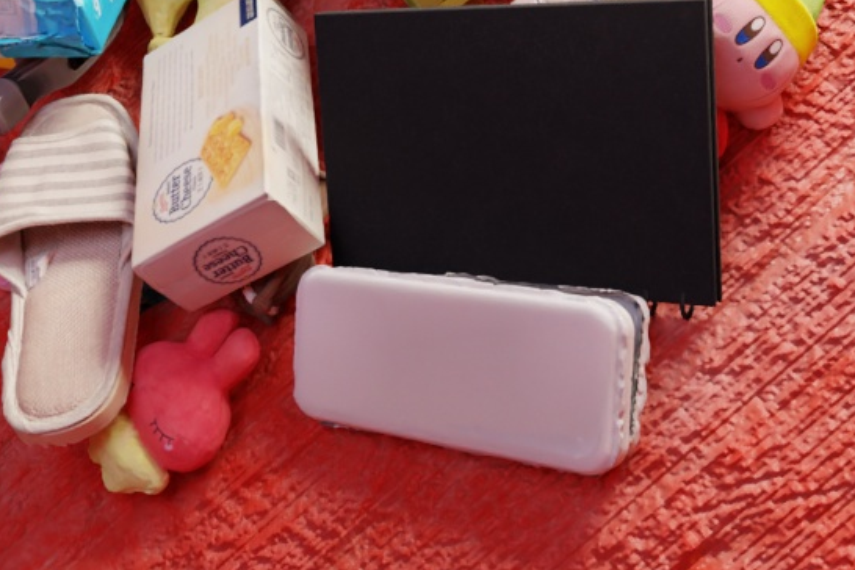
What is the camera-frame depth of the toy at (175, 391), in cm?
88.2
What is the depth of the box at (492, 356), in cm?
78.7
